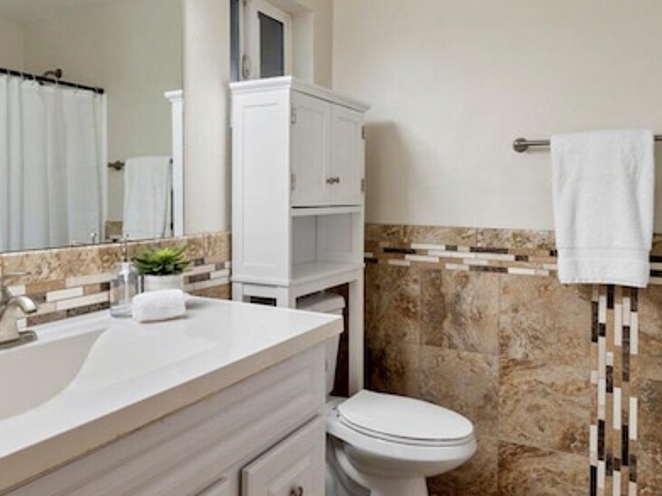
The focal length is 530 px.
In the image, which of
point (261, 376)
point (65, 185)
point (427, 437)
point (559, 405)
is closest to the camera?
point (261, 376)

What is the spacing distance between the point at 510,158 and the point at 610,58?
1.59 feet

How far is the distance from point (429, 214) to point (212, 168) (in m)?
0.95

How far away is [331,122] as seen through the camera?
1.90 m

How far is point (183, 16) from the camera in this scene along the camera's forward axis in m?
1.56

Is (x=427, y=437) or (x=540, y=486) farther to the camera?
(x=540, y=486)

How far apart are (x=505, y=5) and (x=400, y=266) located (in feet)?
3.68

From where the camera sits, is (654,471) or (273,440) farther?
(654,471)

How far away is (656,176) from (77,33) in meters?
1.87

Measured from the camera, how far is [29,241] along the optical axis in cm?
119

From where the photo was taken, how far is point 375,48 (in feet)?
7.50

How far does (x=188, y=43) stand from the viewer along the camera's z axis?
1.59 metres

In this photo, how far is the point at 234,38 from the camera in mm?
1990

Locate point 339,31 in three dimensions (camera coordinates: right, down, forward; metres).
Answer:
(0.04, -0.99, 2.36)

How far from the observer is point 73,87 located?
1.29m

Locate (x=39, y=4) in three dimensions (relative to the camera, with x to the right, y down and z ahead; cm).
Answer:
(-70, -58, 121)

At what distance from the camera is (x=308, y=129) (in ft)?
5.81

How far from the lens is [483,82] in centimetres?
209

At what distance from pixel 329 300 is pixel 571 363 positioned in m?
0.91

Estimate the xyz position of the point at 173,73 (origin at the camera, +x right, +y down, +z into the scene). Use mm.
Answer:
(-472, -523, 1542)

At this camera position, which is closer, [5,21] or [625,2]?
[5,21]

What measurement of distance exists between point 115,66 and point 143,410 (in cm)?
100

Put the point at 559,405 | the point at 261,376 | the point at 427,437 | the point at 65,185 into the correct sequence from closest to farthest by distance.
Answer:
the point at 261,376
the point at 65,185
the point at 427,437
the point at 559,405
